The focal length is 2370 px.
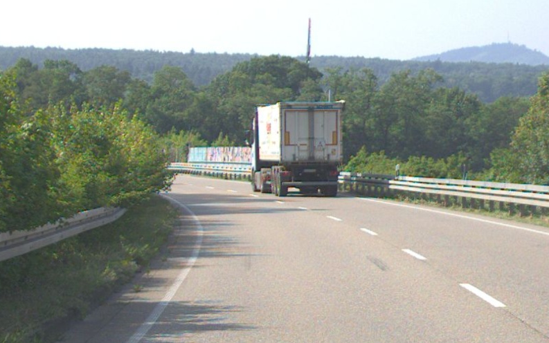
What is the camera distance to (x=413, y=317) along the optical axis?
907 inches

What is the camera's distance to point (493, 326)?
21.8 metres

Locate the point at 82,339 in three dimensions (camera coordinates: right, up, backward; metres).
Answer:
(-1.67, -1.46, -20.70)

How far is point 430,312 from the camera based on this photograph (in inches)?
929

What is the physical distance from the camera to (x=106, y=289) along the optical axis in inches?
992

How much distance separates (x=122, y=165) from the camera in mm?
37036

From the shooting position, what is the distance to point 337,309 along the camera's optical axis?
2448cm

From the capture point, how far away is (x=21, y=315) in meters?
20.4

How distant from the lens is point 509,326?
21.7 metres

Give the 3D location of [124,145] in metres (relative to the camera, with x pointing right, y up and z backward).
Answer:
(-2.58, 0.44, -40.92)

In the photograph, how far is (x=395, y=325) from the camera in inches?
867
